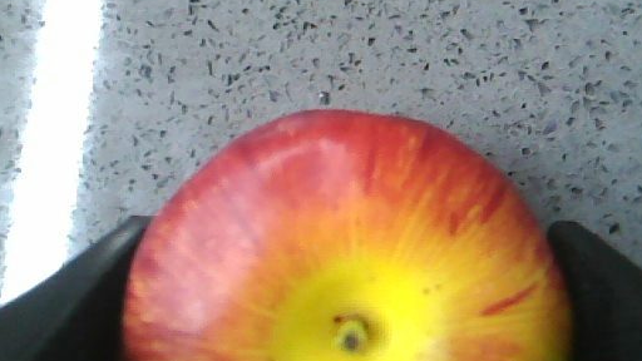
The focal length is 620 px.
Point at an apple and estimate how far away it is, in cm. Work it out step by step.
Pixel: (349, 273)
Opposite edges: (131, 270), (558, 270)
Apparent span = 558 − 131 = 427 px
Actual span ≈ 6.6 cm
Depth = focal length × actual span ÷ apparent span = 620 × 6.6 ÷ 427 = 9.6 cm
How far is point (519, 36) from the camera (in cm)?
15.7
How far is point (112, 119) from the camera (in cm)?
15.6
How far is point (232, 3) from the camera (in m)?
0.159
